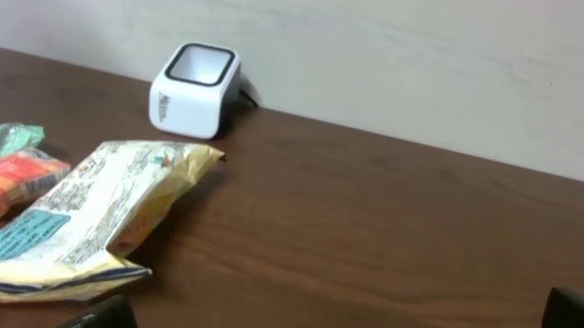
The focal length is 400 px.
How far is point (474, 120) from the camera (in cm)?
58.8
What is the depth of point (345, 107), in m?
0.61
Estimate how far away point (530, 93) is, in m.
0.56
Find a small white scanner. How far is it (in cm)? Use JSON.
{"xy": [195, 88], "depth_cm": 48.3}
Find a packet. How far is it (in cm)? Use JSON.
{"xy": [49, 259], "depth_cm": 24.5}
